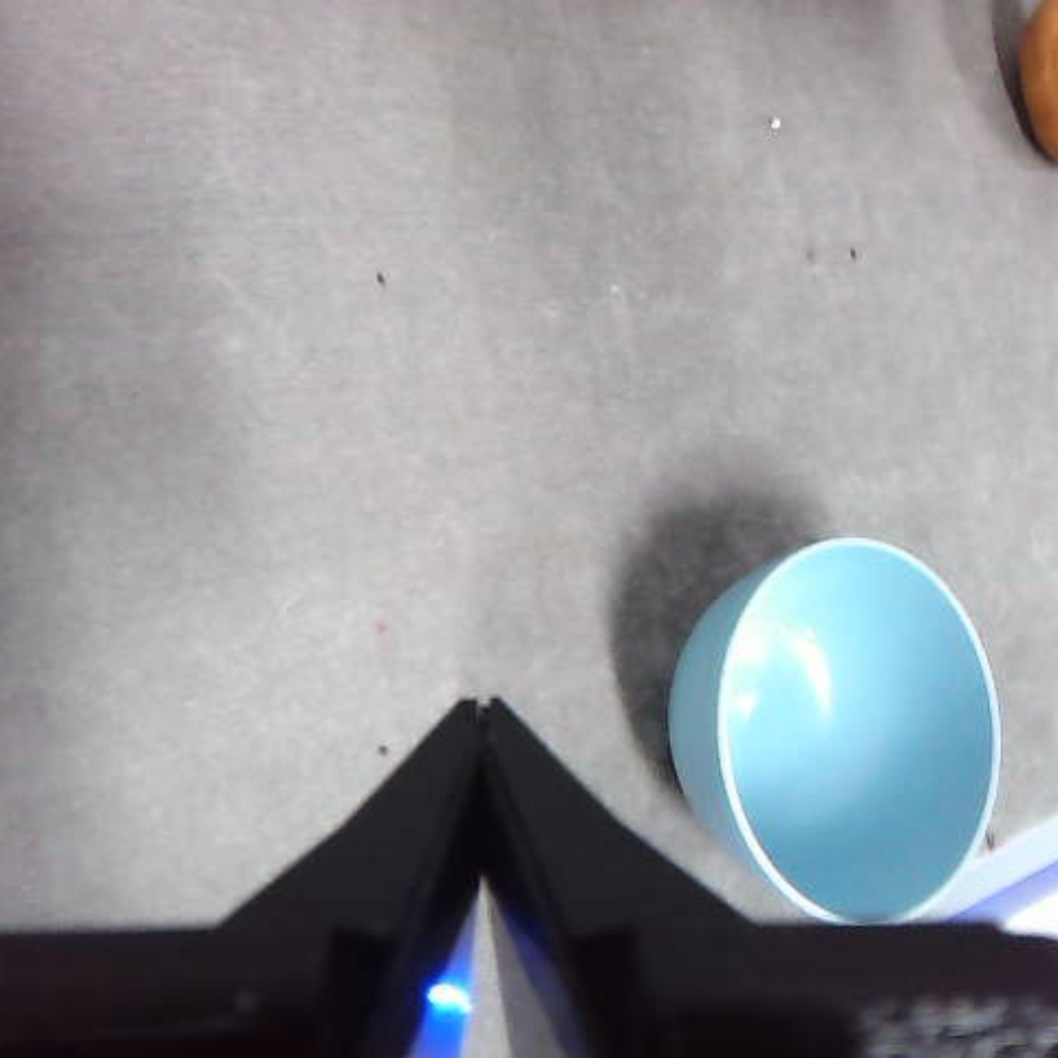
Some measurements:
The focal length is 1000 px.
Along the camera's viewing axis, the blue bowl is 14.8 inches out.
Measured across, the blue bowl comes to 4.6 inches.
